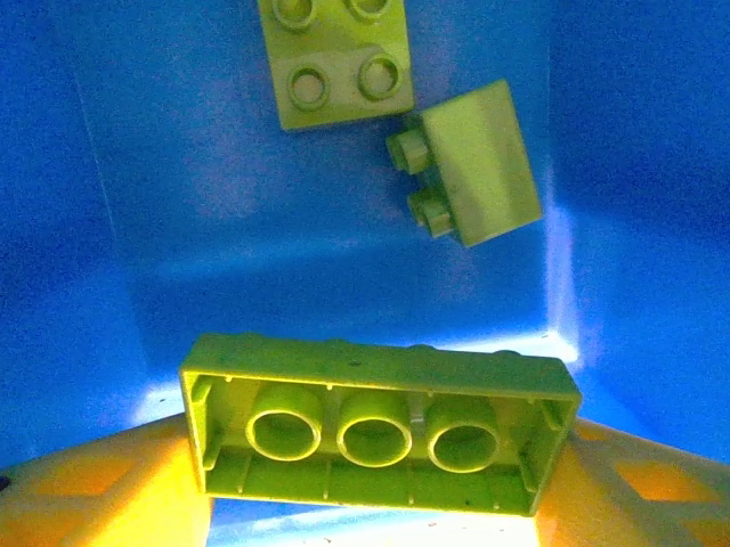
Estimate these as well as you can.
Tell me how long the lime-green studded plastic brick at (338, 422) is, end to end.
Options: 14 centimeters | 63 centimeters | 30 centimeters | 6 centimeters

6 centimeters

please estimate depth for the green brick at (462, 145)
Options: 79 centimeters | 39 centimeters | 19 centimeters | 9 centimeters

9 centimeters

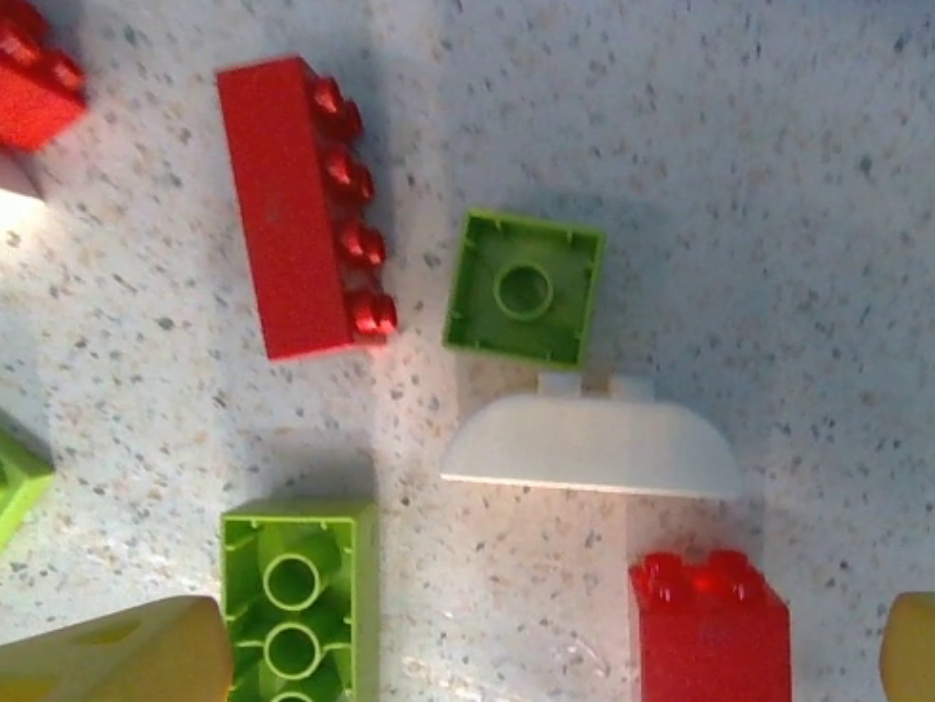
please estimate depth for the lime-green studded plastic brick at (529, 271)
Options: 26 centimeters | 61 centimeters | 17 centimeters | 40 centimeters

17 centimeters

